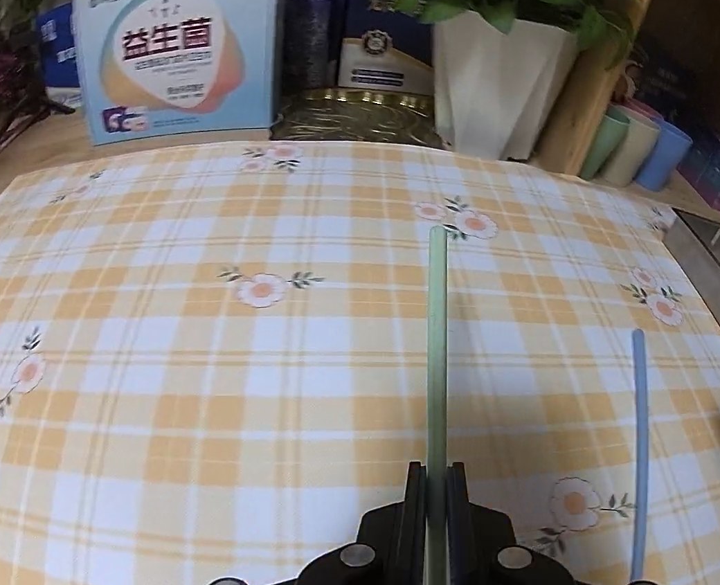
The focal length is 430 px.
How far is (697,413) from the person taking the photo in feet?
0.697

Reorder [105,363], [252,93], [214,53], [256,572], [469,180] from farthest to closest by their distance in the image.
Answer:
[252,93] → [214,53] → [469,180] → [105,363] → [256,572]

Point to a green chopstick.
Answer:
(437,347)

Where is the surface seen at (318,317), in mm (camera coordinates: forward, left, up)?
(250, 24, -14)

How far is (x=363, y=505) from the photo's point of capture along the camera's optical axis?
17.1cm

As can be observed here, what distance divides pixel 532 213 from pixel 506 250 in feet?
0.243

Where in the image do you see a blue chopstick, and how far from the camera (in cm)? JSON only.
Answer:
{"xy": [641, 444], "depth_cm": 19.4}

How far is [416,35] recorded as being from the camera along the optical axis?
1.904 feet

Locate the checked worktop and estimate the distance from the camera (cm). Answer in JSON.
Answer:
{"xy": [159, 388], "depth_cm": 20.8}

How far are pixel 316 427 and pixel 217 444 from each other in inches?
1.97

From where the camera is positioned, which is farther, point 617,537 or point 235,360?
point 235,360

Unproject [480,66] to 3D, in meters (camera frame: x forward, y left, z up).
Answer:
(0.382, -0.110, 0.237)

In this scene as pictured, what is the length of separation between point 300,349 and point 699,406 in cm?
26.9

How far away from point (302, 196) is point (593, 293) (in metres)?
0.242

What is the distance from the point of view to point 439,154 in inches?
16.75

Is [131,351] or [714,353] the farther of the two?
[714,353]

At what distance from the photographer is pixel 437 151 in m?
0.428

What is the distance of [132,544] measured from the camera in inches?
5.82

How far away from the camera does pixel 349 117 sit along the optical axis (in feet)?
1.788

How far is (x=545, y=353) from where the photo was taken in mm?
242
